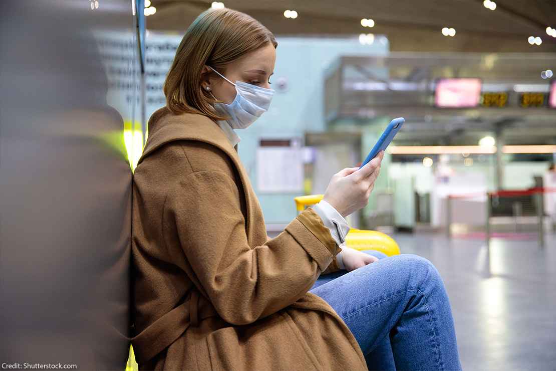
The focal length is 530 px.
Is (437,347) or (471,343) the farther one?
(471,343)

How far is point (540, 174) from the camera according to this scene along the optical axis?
46.8 feet

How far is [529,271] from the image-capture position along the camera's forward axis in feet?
17.0

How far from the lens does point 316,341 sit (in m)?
0.98

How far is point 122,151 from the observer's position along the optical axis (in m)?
1.01

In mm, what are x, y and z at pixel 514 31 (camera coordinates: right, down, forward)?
(1936, -1263, 4316)

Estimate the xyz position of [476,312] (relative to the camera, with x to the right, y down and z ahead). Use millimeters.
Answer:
(1272, 812, 3381)

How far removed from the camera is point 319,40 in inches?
378

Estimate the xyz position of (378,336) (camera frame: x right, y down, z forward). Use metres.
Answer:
(0.22, 0.34, 1.17)

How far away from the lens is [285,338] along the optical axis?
974 mm

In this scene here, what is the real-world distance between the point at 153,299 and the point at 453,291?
3519 mm

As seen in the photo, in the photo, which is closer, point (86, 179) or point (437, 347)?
point (86, 179)

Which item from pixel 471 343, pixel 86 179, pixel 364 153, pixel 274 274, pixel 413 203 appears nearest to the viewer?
pixel 86 179

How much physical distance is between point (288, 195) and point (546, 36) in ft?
15.2

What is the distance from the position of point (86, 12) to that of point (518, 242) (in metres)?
9.30

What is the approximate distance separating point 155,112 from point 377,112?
8.77 meters

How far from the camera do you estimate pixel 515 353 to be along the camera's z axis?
2.48 meters

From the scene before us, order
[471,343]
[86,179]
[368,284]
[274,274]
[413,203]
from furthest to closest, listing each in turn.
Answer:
[413,203] > [471,343] > [368,284] > [274,274] > [86,179]

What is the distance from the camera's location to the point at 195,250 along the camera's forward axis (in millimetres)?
897

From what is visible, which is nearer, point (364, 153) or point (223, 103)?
point (223, 103)

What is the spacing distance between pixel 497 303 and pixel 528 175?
12.1 metres

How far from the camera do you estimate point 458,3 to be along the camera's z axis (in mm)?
4684

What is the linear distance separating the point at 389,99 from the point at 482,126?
412 cm
